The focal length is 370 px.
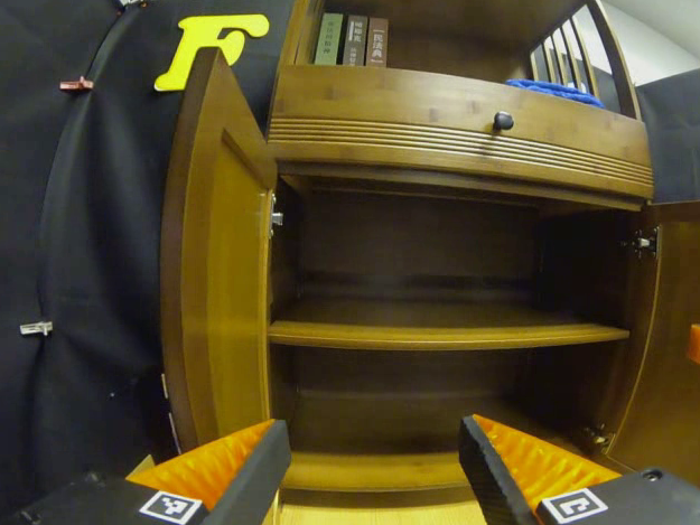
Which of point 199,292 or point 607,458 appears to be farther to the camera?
point 607,458

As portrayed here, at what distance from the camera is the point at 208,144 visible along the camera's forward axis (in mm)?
149

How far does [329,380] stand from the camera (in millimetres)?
788

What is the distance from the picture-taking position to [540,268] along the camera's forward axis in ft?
2.42

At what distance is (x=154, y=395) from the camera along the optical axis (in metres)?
0.84

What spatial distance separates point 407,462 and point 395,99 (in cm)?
66.1

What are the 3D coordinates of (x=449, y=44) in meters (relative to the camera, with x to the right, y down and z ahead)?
(0.258, -0.666, 0.768)

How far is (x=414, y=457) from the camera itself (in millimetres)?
563

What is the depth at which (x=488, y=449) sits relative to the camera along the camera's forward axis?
109 millimetres

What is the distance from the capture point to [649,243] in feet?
1.31

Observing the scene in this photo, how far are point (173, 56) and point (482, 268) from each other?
3.436 feet

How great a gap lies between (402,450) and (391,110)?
64.6 centimetres

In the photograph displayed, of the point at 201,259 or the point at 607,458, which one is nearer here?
the point at 201,259

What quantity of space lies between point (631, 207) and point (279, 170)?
512 millimetres

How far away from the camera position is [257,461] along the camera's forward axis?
0.350 feet

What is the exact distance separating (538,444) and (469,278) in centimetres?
67.8

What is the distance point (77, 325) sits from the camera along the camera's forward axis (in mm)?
766

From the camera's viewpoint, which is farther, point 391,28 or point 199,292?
point 391,28

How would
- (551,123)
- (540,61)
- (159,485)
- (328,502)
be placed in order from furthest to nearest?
(540,61) > (328,502) > (551,123) > (159,485)

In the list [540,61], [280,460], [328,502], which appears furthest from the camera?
[540,61]

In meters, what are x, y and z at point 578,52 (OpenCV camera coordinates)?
(0.499, -0.532, 0.541)

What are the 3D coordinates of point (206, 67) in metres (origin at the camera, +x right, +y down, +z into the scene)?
(-0.066, -0.098, 0.130)

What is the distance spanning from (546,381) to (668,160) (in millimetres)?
1234
